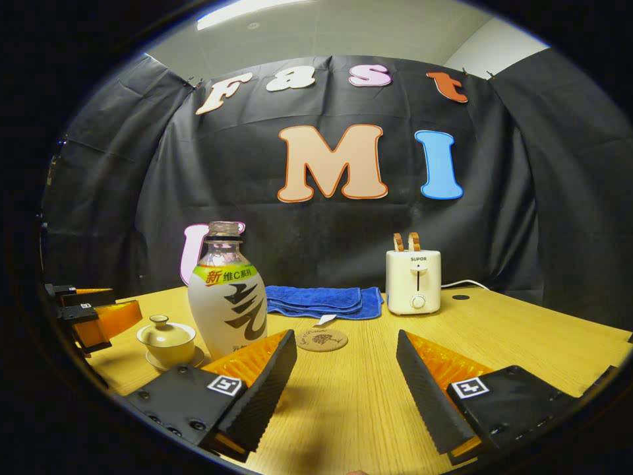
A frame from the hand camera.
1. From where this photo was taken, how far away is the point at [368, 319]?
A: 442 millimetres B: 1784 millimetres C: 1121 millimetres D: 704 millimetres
A
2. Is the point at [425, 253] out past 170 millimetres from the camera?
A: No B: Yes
B
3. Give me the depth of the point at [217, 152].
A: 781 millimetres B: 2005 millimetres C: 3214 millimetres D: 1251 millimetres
A
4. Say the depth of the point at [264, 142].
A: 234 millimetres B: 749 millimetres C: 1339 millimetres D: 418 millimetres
B
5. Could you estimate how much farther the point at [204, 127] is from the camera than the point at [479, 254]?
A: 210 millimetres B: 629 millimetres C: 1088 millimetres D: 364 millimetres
A
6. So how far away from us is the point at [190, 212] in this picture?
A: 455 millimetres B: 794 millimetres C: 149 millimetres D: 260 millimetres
B
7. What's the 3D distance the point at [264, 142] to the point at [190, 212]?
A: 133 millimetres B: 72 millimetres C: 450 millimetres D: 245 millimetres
C
